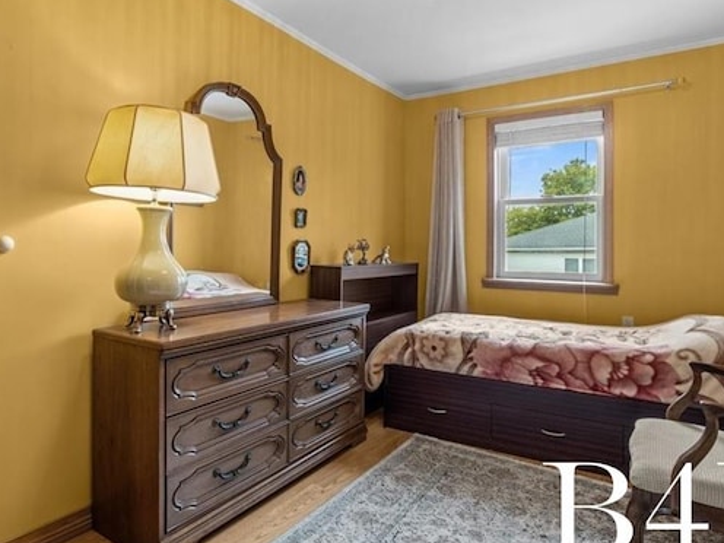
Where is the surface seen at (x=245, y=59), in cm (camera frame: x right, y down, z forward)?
(-68, -125, 273)

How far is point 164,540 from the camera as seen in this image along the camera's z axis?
1.77 meters

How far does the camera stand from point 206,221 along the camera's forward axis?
8.07ft

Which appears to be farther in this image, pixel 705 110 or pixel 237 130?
pixel 705 110

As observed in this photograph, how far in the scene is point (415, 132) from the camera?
14.6ft

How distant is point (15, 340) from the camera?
1.78 m

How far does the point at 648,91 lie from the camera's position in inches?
136

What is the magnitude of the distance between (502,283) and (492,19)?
2.05 metres

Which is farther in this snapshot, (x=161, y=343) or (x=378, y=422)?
(x=378, y=422)

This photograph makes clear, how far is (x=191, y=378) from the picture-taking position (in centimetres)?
186

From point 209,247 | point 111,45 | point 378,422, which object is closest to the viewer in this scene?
point 111,45

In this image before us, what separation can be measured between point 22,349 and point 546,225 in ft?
11.8

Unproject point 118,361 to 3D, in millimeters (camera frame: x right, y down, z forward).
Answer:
(-980, 360, 1894)

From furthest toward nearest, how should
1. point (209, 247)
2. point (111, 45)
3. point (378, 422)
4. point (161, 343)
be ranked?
point (378, 422) > point (209, 247) > point (111, 45) > point (161, 343)

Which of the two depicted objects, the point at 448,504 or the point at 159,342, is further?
the point at 448,504

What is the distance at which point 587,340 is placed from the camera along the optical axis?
2.85m

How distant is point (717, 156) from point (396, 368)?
2670mm

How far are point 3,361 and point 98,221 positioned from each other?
0.65 meters

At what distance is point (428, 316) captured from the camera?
4.22 metres

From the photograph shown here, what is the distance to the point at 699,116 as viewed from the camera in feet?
10.9

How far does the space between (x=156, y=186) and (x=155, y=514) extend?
1.23m

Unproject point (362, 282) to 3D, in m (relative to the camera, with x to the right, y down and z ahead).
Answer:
(0.00, 0.09, 3.89)

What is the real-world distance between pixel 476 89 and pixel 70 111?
128 inches
